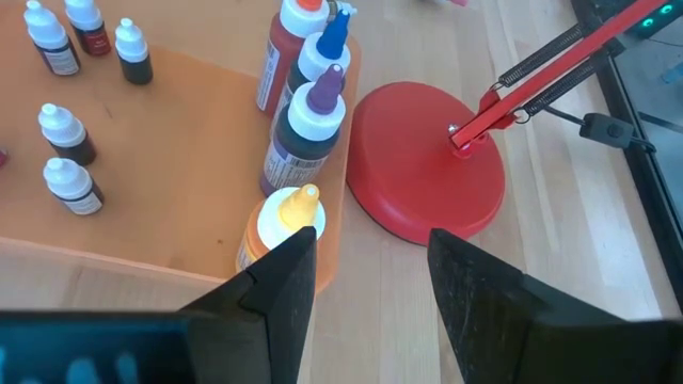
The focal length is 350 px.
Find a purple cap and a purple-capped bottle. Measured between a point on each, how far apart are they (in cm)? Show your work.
Purple cap: pixel (321, 97), depth ≈ 16.2 cm
Purple-capped bottle: pixel (312, 116), depth ≈ 16.7 cm
Difference in the image plane ≈ 0.9 cm
Depth difference = 16.7 - 16.2 = 0.5 cm
Distance = √(difference in the image plane² + depth difference²) = √(0.9² + 0.5²) = 1.0 cm
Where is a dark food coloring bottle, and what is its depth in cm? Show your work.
Position in the image: (50, 38)
Edge pixels: (35, 46), (64, 30)
Apparent size = √((64 - 35)² + (46 - 30)²) = 33 px
Real size ≈ 1.9 cm
Depth = focal length · real size / apparent size = 350 · 1.9 / 33 = 20.2 cm
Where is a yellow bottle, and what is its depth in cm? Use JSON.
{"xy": [290, 211], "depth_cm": 13.7}
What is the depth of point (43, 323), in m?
0.04
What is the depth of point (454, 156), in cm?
28.9
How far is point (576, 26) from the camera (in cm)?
22.8
